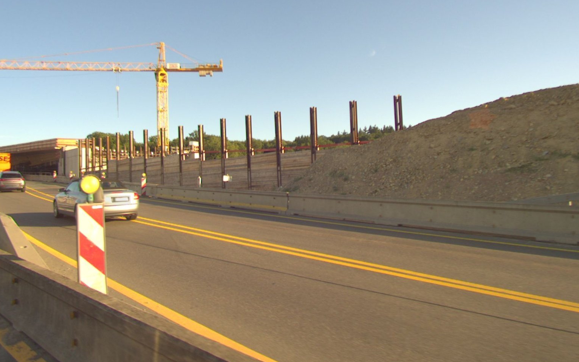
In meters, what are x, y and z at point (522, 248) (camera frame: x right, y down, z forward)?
(4.54, 1.29, 7.66)

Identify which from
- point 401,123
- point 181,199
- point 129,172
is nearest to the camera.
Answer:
point 181,199

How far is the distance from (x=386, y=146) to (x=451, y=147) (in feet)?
10.5

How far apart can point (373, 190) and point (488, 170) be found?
4.37 m

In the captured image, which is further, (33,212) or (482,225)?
(33,212)

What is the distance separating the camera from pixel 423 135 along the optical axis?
18308 mm

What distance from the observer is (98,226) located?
32.8 feet

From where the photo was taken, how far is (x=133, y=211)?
32.6 feet

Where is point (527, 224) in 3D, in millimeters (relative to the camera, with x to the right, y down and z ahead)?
(5339, 950, 8822)

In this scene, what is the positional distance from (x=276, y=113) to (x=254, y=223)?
1807 cm

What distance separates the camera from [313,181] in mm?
19381

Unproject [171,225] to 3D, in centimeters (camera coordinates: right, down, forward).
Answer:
(-353, 130, 1111)

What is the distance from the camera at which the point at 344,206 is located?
39.9 feet

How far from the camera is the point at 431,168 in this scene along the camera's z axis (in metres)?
15.9

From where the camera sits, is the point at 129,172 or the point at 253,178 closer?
the point at 253,178

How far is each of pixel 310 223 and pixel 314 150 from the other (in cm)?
1512

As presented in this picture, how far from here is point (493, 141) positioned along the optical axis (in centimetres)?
1567

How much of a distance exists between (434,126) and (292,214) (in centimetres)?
910

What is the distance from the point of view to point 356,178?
17.8m

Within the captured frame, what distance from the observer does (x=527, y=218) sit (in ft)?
29.0

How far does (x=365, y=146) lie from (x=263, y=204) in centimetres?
789

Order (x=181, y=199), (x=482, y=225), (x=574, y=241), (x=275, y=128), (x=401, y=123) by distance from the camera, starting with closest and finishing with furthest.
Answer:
(x=574, y=241) → (x=482, y=225) → (x=181, y=199) → (x=401, y=123) → (x=275, y=128)
